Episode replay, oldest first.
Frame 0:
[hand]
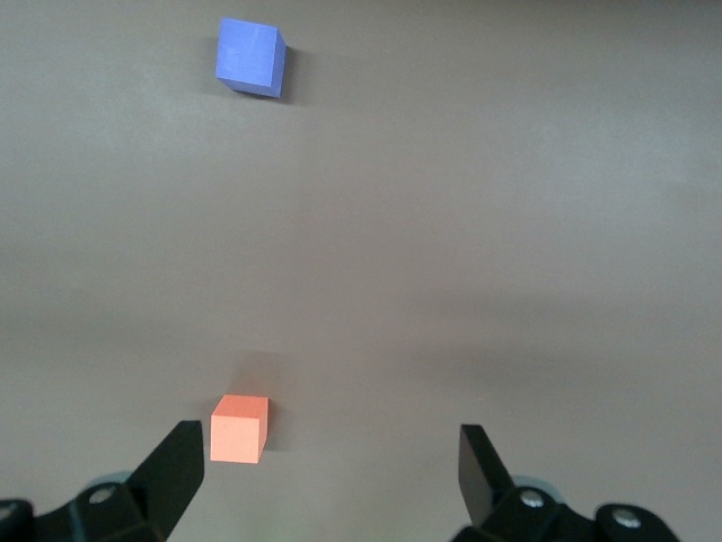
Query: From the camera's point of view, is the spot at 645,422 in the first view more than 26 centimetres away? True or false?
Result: True
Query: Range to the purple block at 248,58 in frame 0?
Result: Around 45.9 centimetres
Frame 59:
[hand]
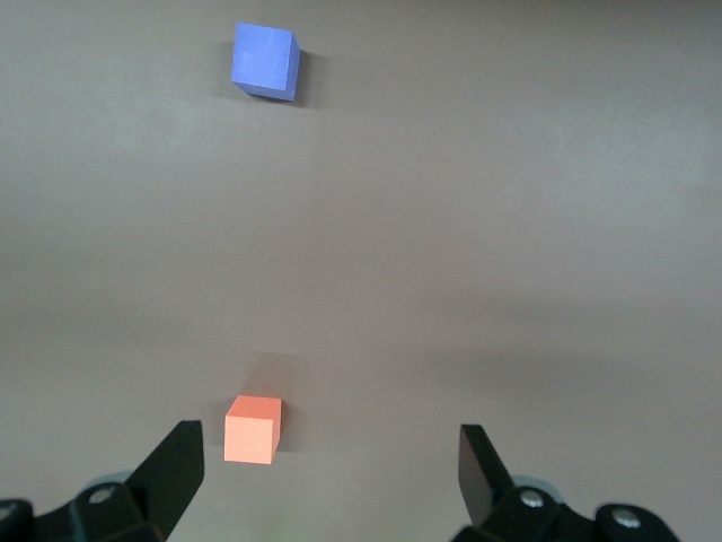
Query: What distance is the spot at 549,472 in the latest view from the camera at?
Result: Around 62.5 centimetres
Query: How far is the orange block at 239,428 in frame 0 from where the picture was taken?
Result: Around 54.4 centimetres
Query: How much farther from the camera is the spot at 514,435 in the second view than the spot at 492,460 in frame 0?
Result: 49.3 centimetres
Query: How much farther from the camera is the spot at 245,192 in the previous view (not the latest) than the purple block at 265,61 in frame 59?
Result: 7.9 centimetres
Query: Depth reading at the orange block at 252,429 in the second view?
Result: Around 54.9 centimetres
